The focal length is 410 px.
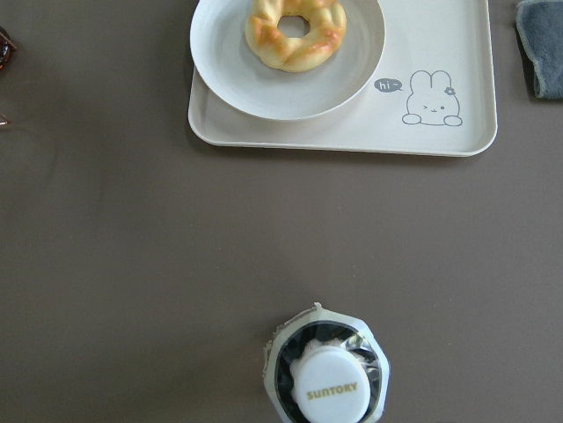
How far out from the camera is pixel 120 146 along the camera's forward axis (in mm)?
419

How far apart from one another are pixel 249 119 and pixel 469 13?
0.874 feet

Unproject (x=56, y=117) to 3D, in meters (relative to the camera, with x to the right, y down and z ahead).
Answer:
(-0.239, -0.098, 0.430)

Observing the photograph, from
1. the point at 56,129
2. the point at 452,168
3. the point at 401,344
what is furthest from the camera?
the point at 56,129

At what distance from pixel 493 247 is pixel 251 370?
0.819 feet

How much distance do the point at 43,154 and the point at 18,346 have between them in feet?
0.62

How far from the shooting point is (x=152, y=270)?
1.267ft

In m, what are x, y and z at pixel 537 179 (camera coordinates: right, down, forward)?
(0.248, -0.030, 0.394)

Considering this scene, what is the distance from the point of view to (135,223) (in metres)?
0.40

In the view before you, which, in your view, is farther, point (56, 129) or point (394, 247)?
point (56, 129)

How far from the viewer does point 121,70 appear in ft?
1.45

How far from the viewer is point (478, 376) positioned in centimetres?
35.3

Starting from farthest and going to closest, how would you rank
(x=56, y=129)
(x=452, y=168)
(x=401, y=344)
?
1. (x=56, y=129)
2. (x=452, y=168)
3. (x=401, y=344)

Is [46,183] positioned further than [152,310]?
Yes

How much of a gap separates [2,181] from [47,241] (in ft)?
0.28

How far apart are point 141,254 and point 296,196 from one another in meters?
0.16

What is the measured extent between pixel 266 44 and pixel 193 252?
0.717 ft

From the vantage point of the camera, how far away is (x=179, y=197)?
403 mm

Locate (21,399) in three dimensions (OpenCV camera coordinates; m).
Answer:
(-0.233, 0.169, 0.362)

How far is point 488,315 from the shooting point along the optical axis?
0.36 metres

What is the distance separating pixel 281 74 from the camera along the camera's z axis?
42.7 centimetres

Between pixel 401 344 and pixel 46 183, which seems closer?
pixel 401 344

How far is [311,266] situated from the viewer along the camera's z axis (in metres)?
0.38
